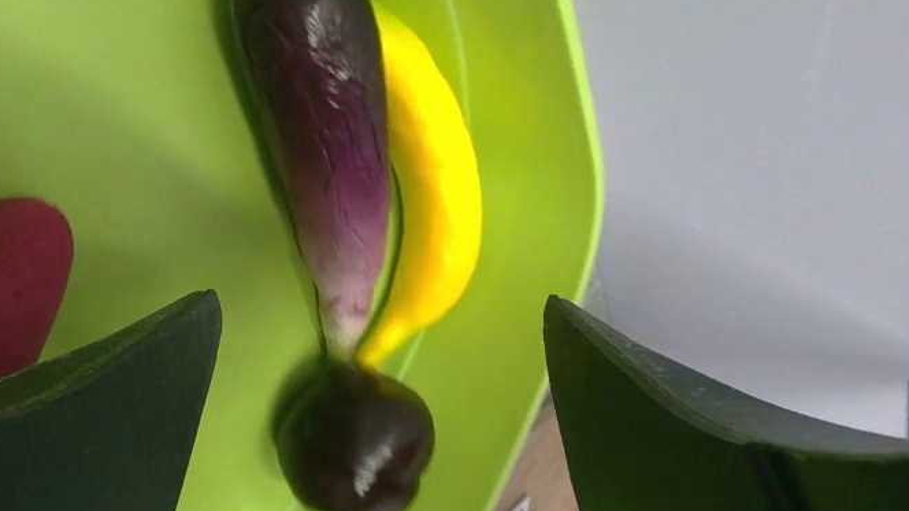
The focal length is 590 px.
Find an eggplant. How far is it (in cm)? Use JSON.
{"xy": [303, 8], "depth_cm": 17.2}
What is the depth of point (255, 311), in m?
0.227
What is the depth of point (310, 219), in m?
0.211
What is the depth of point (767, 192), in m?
0.367
